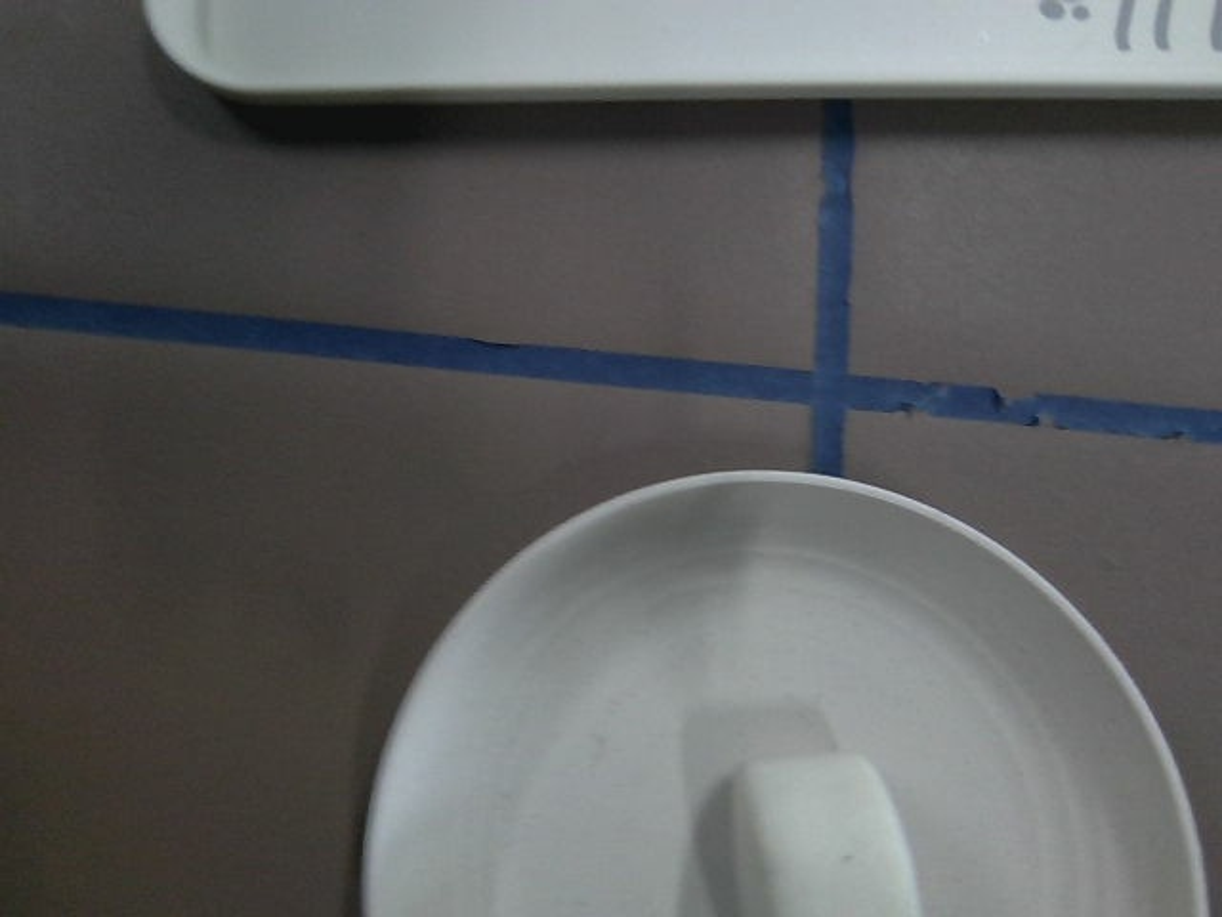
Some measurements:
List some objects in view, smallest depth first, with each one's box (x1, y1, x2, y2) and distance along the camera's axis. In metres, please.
white plastic tray: [365, 472, 1207, 917], 0.236 m
white plastic tray: [145, 0, 1222, 101], 0.266 m

